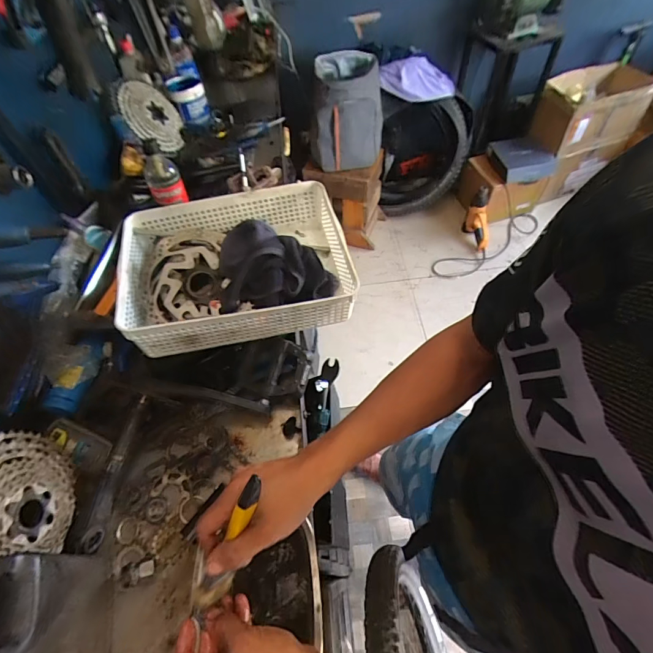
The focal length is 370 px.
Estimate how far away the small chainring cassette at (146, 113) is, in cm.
97.5
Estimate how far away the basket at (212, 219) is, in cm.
59.0
